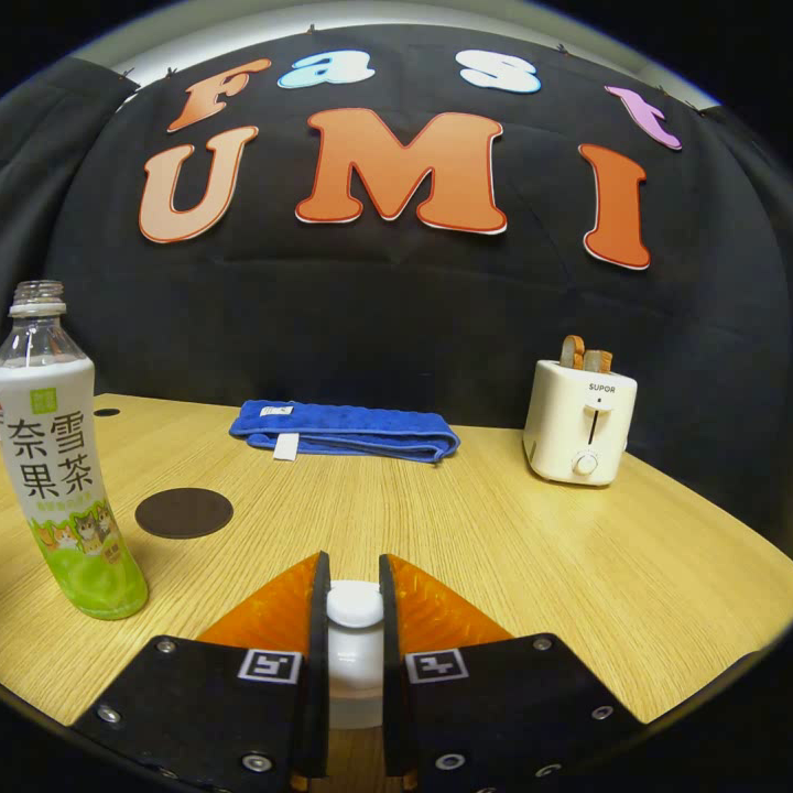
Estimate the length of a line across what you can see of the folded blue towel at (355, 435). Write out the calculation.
True size ~ 35.4 cm
Edges: (232, 427), (459, 442)
Apparent size = sqrt((459 - 232)**2 + (442 - 427)**2) = 227 px
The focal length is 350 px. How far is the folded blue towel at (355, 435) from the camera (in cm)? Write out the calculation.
Depth = focal length * true size / apparent size = 350 * 35.4 / 227 = 54.6 cm
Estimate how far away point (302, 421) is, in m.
0.550
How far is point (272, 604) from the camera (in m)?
0.103
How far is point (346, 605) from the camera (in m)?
0.106
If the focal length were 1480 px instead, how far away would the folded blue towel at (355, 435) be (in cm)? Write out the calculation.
Depth = focal length * true size / apparent size = 1480 * 35.4 / 227 = 230.8 cm
